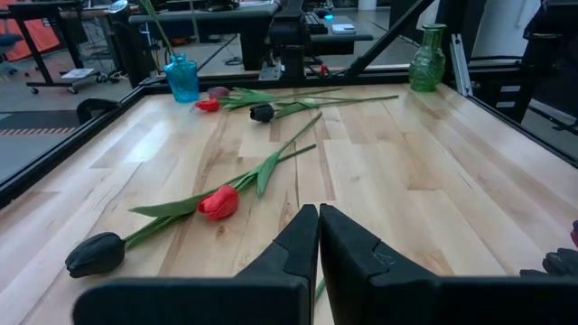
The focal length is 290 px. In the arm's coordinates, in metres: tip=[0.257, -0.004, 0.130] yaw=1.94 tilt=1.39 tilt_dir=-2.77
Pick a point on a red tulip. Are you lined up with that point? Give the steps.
Red tulip: pixel (219, 203)
Spot straight below the gripper: below the image
Error right in the image ≈ -0.092 m
Error up in the image ≈ 0.166 m
Image right, in the arm's axes = (cos(yaw), sin(yaw)) = (cos(1.94), sin(1.94)) = (-0.361, 0.933)
Image up, in the arm's axes = (-sin(yaw), cos(yaw)) = (-0.933, -0.361)
Move = error right × image right + error up × image up = -0.092 × (-0.361, 0.933) + 0.166 × (-0.933, -0.361) = (-0.122, -0.146) m
New position = tip + move = (0.257, -0.004) + (-0.122, -0.146) = (0.135, -0.150) m
Length of the move = √((-0.122)² + (-0.146)²) = 0.190 m
Lined up (within 0.02 m)? 0.190 ≥ 0.02, so no
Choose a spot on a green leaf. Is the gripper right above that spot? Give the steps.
Green leaf: pixel (267, 167)
Spot straight below the gripper: below the image
Error right in the image ≈ -0.048 m
Error up in the image ≈ 0.259 m
Image right, in the arm's axes = (cos(yaw), sin(yaw)) = (cos(1.94), sin(1.94)) = (-0.361, 0.933)
Image up, in the arm's axes = (-sin(yaw), cos(yaw)) = (-0.933, -0.361)
Move = error right × image right + error up × image up = -0.048 × (-0.361, 0.933) + 0.259 × (-0.933, -0.361) = (-0.224, -0.138) m
New position = tip + move = (0.257, -0.004) + (-0.224, -0.138) = (0.033, -0.142) m
Length of the move = √((-0.224)² + (-0.138)²) = 0.263 m
Lined up (within 0.02 m)? 0.263 ≥ 0.02, so no
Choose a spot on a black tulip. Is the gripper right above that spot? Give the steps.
Black tulip: pixel (97, 255)
Spot straight below the gripper: below the image
Error right in the image ≈ -0.185 m
Error up in the image ≈ 0.094 m
Image right, in the arm's axes = (cos(yaw), sin(yaw)) = (cos(1.94), sin(1.94)) = (-0.361, 0.933)
Image up, in the arm's axes = (-sin(yaw), cos(yaw)) = (-0.933, -0.361)
Move = error right × image right + error up × image up = -0.185 × (-0.361, 0.933) + 0.094 × (-0.933, -0.361) = (-0.021, -0.207) m
New position = tip + move = (0.257, -0.004) + (-0.021, -0.207) = (0.236, -0.211) m
Length of the move = √((-0.021)² + (-0.207)²) = 0.208 m
Lined up (within 0.02 m)? 0.208 ≥ 0.02, so no
